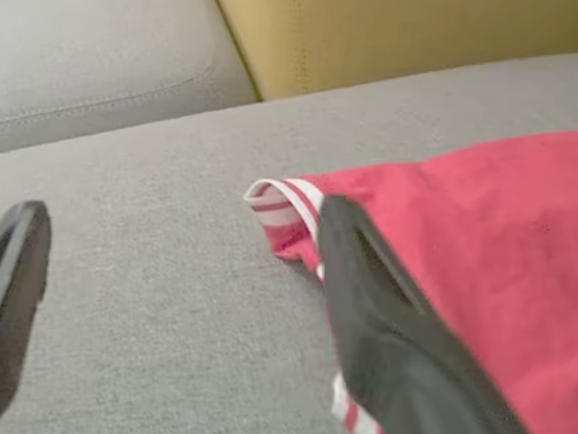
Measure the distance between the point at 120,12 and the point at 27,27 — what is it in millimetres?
111

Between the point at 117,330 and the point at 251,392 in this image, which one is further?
the point at 117,330

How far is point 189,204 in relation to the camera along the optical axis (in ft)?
1.199

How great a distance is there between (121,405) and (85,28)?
1.826ft

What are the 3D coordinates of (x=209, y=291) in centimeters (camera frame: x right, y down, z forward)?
(-3.7, 3.4, 30.6)

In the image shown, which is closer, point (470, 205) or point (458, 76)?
point (470, 205)

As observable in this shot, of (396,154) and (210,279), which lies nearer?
(210,279)

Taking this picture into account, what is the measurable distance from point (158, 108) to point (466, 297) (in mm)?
446

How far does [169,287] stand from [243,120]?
183 mm

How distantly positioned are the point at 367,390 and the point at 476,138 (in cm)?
33.9

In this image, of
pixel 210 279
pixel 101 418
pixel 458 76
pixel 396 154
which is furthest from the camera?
pixel 458 76

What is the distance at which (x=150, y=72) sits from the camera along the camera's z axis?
64.9cm

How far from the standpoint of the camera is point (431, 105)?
17.80 inches

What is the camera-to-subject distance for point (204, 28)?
2.411 ft

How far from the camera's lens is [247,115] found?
47.0 cm

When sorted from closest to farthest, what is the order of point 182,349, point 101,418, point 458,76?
point 101,418, point 182,349, point 458,76

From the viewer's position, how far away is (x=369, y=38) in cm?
58.9

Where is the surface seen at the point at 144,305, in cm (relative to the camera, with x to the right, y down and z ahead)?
(-6.6, 4.1, 30.2)

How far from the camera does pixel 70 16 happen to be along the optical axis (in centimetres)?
74.5

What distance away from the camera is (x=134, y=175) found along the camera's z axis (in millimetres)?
401

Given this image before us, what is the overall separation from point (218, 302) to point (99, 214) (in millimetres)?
108

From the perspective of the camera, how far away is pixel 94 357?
10.95 inches

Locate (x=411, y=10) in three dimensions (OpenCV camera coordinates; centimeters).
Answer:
(10.3, -17.7, 57.9)
